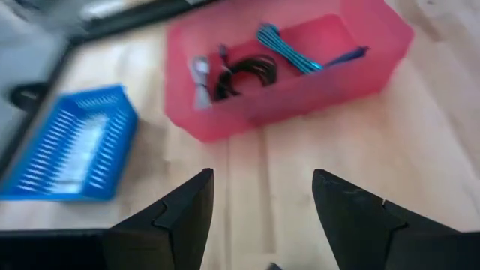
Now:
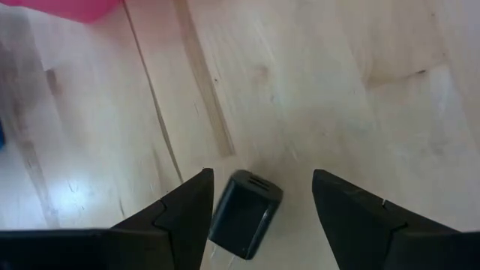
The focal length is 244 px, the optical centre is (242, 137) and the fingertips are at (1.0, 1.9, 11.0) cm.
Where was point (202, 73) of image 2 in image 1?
[265, 190]
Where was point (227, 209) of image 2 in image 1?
out of view
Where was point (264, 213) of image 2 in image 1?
out of view
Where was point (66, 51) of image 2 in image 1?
[182, 154]
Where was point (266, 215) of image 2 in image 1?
out of view
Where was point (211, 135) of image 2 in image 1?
[260, 234]
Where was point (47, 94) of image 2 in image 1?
[159, 174]
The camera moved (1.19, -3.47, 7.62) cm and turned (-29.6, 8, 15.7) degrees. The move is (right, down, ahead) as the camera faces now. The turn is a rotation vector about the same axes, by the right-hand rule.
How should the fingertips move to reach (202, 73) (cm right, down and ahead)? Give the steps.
Same point in image 1: (265, 190)
Lens distortion: small
Without the rotation = (265, 190) rotated by (29.6, -8, -15.7) degrees = (227, 59)
Parallax in x = 227 - 202 = 25 px
Pixels from centre = 227 - 242 = -15 px
Depth = (focal length * move right - pixels from centre * move ahead) / parallax = (244 * 1.19 - (-15) * 7.62) / 25 = (290.36 - (-114.3)) / 25 = 404.66 / 25 = 16.2 cm
Right of the camera = (x - centre x) * depth / focal length = (202 - 242) * 16.2 / 244 = -2.7 cm
Down from the camera = (y - centre y) * depth / focal length = (73 - 137) * 16.2 / 244 = -4.2 cm
From the fingertips = (right, down, depth) - fingertips = (-2.7, -4.2, 16.2) - (1.0, 1.9, 11.0) = (-3.7, -6.1, 5.2) cm
Is that point where the fingertips would close? no
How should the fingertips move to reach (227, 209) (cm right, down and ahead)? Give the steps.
Same point in image 1: out of view, so can't triangulate
Depth: about 13.5 cm
Right of the camera = (x - centre x) * depth / focal length = (227 - 242) * 13.5 / 244 = -0.8 cm
Down from the camera = (y - centre y) * depth / focal length = (209 - 137) * 13.5 / 244 = 4.0 cm
From the fingertips = (right, down, depth) - fingertips = (-0.8, 4.0, 13.5) - (1.0, 1.9, 11.0) = (-1.8, 2.1, 2.5) cm
Is that point where the fingertips would close? no
